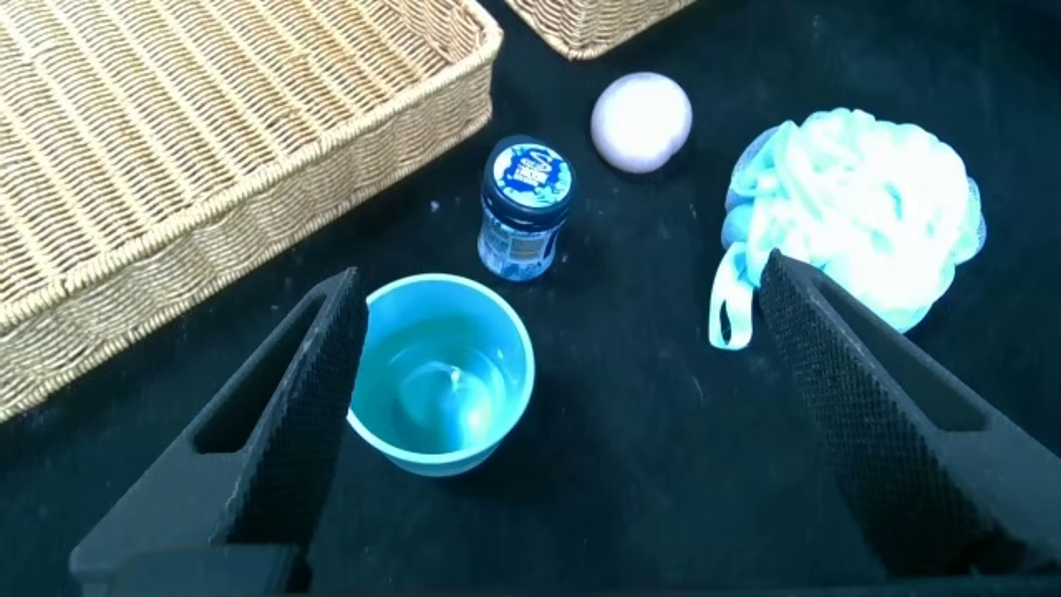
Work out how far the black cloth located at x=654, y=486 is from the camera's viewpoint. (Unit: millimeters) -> 293 mm
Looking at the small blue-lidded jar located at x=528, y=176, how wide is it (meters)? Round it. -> 0.04 m
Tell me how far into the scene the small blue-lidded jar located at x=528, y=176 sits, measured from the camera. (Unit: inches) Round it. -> 11 in
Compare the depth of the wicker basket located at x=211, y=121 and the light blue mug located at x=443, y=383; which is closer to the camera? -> the light blue mug
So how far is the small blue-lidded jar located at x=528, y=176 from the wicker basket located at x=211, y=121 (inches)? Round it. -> 9 in
